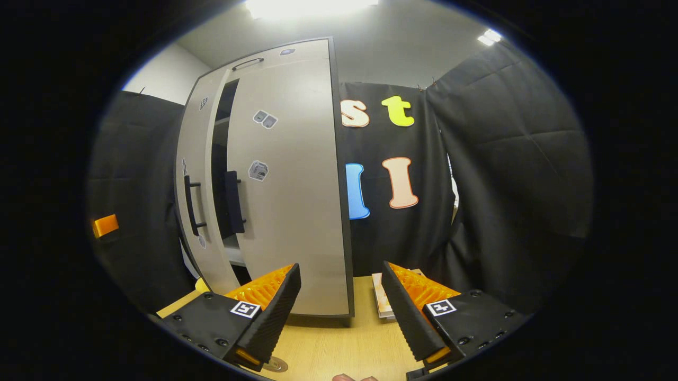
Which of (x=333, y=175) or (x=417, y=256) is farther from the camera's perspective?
(x=417, y=256)

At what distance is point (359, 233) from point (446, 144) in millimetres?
769

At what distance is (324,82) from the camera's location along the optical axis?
289 millimetres

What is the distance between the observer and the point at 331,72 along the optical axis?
288 mm

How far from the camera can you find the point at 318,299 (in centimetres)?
34.7

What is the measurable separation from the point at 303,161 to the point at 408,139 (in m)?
0.801

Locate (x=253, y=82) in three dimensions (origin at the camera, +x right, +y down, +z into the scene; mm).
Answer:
(-208, -307, 276)

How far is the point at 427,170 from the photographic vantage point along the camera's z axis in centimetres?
86.8

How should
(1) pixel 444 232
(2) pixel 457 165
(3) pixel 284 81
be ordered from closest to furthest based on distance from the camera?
(3) pixel 284 81 < (2) pixel 457 165 < (1) pixel 444 232

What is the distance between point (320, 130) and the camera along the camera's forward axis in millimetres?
302

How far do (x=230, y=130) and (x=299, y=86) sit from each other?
0.608 feet

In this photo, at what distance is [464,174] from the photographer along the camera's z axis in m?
0.693

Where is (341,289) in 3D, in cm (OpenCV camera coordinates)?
(0.4, 25.5, 34.3)

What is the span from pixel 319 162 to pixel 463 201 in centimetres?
83.4

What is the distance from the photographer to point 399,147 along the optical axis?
87.7 cm

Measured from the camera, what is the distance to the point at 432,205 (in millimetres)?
869

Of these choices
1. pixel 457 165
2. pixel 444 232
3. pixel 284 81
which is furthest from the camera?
pixel 444 232

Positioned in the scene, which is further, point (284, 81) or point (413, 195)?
point (413, 195)

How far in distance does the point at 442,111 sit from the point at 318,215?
38.85 inches

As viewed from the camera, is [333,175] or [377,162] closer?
[333,175]

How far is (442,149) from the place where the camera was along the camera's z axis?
845 millimetres

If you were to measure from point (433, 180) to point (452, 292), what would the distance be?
93.0 centimetres

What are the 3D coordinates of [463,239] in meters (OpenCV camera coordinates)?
(0.691, 0.284, 0.729)
